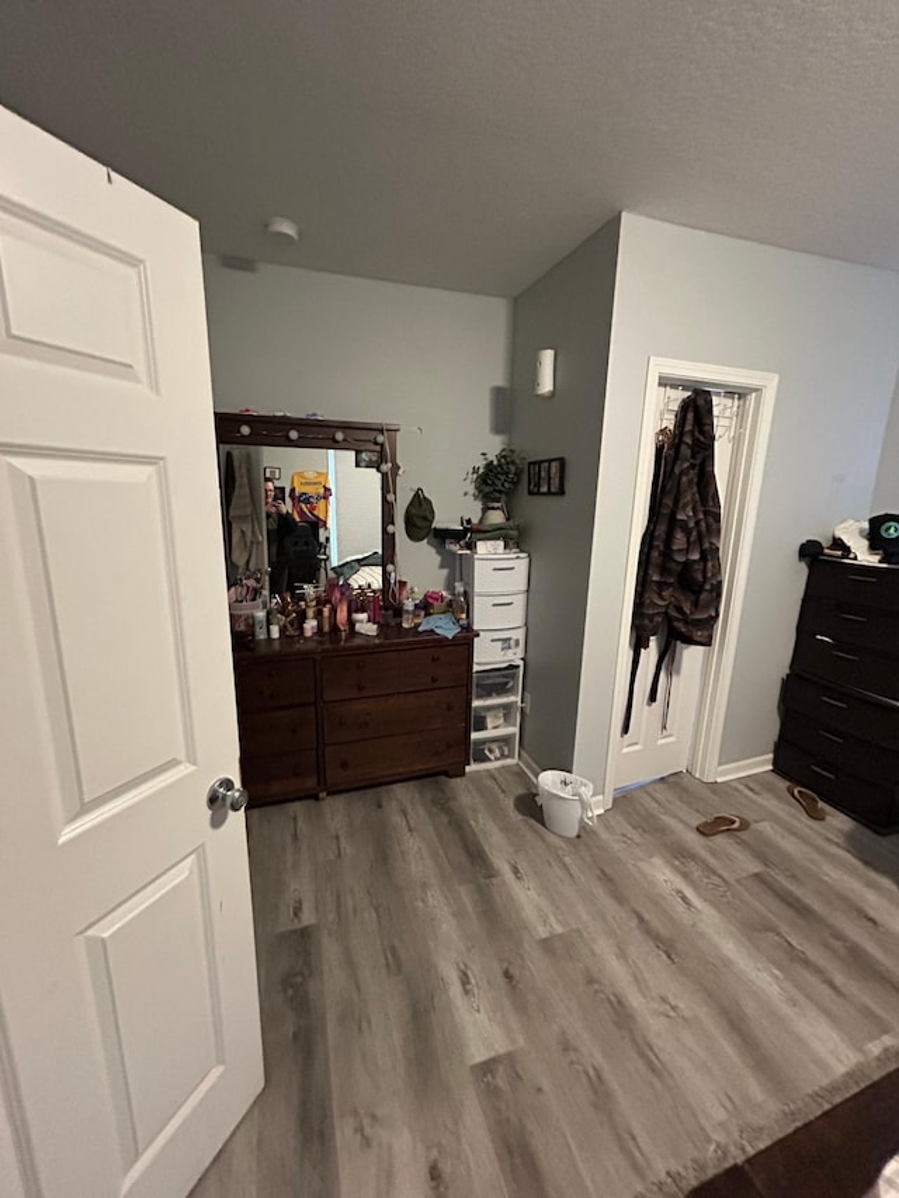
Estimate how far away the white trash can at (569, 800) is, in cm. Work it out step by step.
Opposite edges: (566, 772), (566, 838)
Physical span: about 30.1 cm
Span in the image = 838 - 772 = 66 px
Focal length: about 490 px
Depth = focal length * physical span / span in the image = 490 * 30.1 / 66 = 223.5 cm
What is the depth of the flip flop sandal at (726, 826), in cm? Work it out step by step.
Opposite edges: (696, 829), (748, 821)
Physical span: about 25.1 cm
Span in the image = sqrt((748 - 696)^2 + (829 - 821)^2) = 53 px
Depth = focal length * physical span / span in the image = 490 * 25.1 / 53 = 232.1 cm
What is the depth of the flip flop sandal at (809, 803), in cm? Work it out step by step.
Opposite edges: (793, 786), (823, 821)
Physical span: about 23.3 cm
Span in the image = sqrt((823 - 793)^2 + (821 - 786)^2) = 46 px
Depth = focal length * physical span / span in the image = 490 * 23.3 / 46 = 248.2 cm
